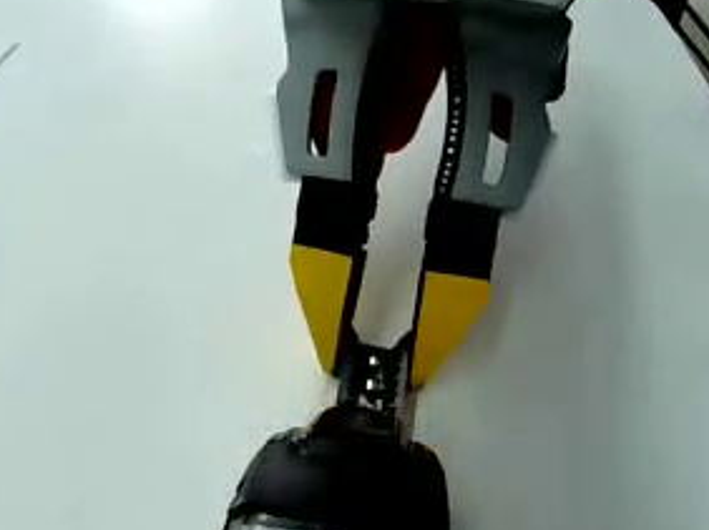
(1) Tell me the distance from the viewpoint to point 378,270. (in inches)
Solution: about 9 in
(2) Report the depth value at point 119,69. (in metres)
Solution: about 0.33 m
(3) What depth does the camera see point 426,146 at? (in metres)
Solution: about 0.27 m
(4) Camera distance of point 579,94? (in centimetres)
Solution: about 30 cm
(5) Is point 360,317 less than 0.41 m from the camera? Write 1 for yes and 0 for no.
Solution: 1
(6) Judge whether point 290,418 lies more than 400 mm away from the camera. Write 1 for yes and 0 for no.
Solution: 0
